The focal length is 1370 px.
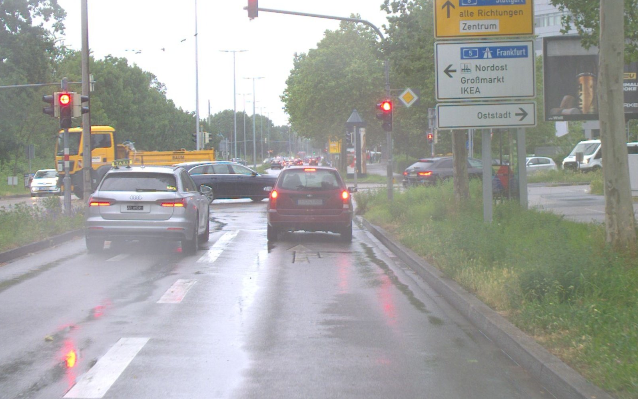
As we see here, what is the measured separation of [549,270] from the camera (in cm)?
1298

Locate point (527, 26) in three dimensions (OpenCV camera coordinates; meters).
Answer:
(4.06, -3.34, 26.64)

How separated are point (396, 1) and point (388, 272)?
5.28m

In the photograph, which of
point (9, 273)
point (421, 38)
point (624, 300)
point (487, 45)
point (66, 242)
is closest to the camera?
point (624, 300)

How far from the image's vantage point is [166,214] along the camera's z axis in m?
22.4

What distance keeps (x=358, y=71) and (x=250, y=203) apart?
3.36 meters

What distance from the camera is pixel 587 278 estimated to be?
1229 centimetres

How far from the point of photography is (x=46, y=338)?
1170 cm

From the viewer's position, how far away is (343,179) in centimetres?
2676

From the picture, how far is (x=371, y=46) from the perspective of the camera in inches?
1060

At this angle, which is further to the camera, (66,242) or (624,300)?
(66,242)

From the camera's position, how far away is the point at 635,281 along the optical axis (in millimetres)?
12522

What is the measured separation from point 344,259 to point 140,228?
19.1ft

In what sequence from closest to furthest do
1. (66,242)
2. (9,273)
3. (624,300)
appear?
(624,300)
(9,273)
(66,242)

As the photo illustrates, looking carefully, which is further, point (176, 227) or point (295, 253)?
point (295, 253)

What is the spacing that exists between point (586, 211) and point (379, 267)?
13.7 ft

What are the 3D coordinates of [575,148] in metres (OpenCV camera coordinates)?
(4.97, -0.99, 26.62)

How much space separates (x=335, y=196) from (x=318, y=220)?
1.80 feet

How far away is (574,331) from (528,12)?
54.2ft

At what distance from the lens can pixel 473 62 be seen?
26.8 meters

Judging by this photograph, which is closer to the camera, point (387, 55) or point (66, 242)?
point (66, 242)

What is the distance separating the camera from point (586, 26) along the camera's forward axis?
2647 centimetres

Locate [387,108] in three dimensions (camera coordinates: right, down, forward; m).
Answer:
(1.36, -1.78, 26.98)
